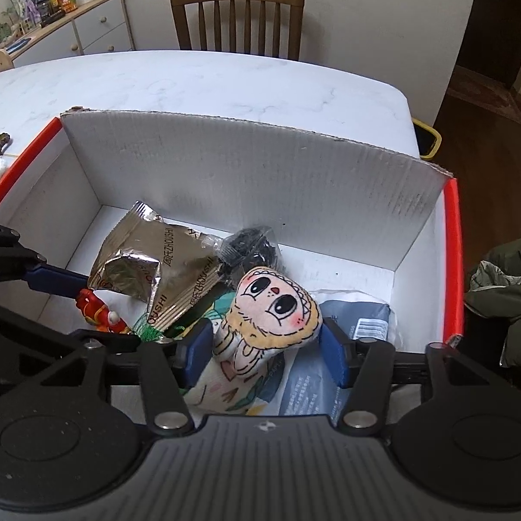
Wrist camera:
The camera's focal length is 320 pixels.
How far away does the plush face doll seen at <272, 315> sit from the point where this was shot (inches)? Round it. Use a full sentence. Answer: The distance between the lens and the plush face doll seen at <272, 315> is 5 inches.
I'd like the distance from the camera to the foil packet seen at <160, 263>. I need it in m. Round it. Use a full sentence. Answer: The distance between the lens and the foil packet seen at <160, 263> is 0.20 meters.
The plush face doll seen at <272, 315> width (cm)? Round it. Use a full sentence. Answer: Edge to edge, the plush face doll seen at <272, 315> spans 4 centimeters.
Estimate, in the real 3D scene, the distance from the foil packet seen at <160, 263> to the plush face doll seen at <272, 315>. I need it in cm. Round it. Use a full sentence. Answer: The distance separating the foil packet seen at <160, 263> and the plush face doll seen at <272, 315> is roughly 10 centimeters.
